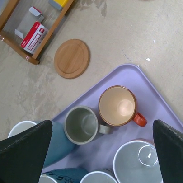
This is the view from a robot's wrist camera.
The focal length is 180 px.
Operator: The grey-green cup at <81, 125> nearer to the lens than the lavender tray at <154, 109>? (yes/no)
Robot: no
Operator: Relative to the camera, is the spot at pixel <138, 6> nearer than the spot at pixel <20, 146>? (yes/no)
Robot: no
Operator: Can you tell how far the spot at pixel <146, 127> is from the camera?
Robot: Its depth is about 303mm.
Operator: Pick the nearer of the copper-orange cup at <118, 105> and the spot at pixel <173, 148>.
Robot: The spot at pixel <173, 148> is closest.
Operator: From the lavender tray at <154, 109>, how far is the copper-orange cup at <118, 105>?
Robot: That's roughly 66mm.
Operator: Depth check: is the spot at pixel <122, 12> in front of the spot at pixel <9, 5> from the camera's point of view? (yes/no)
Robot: yes
